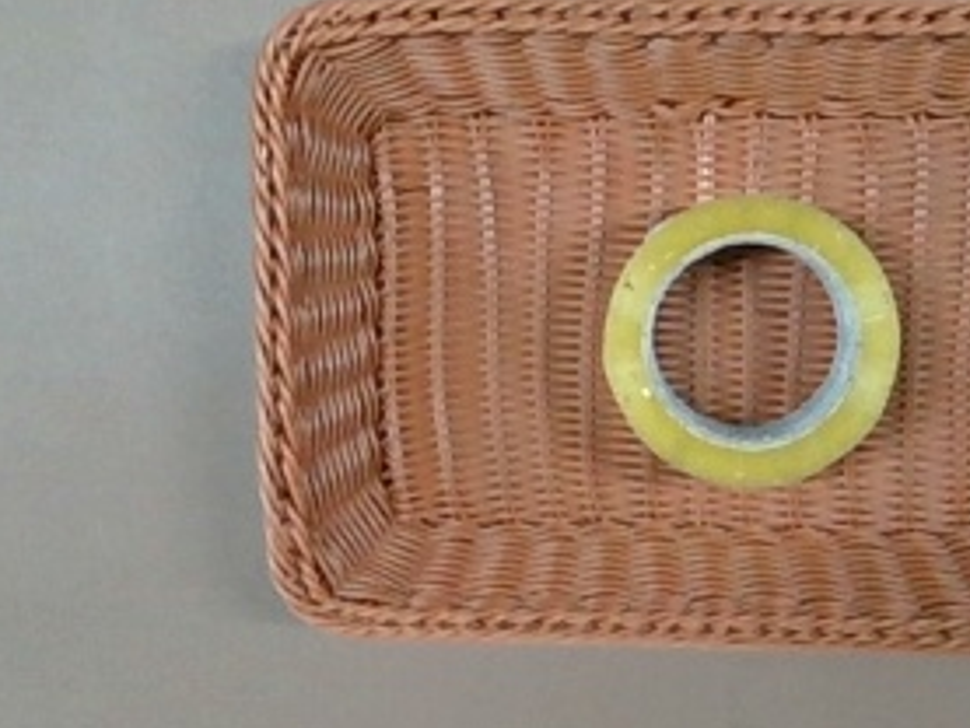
### If both were equally far from the lens, would the brown basket at (474, 152) block more of the view behind it than the tape?
Yes.

### Pulling the tape toward the side edge of the photo it's closest to: left or right?
Right.

### Claim one says the brown basket at (474, 152) is the smaller object; claim two says the tape is the smaller object. Which is wrong, claim one or claim two?
Claim one.

### Swinging the camera left or right: which one points it more away from the tape?
Left.

